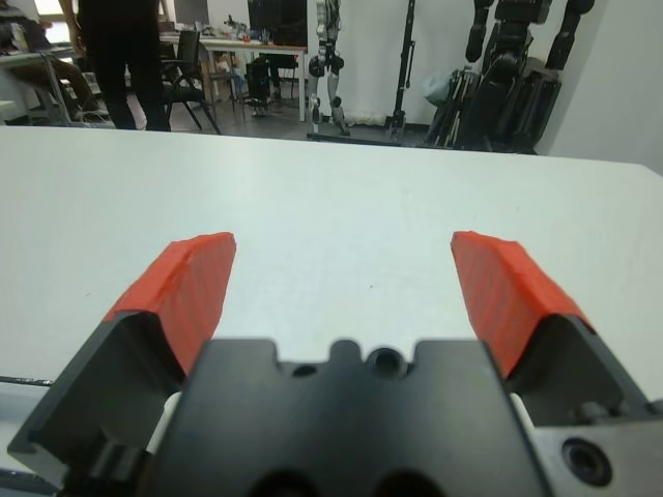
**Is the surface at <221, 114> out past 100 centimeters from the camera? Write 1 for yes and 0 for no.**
1

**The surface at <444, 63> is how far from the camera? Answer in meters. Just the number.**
2.711

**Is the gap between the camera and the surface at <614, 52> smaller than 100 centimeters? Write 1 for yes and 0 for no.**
0

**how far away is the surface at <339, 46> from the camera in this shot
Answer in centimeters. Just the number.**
269.7

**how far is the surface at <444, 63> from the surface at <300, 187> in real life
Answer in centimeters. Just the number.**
301.2

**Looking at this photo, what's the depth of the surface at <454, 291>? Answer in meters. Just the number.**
0.261

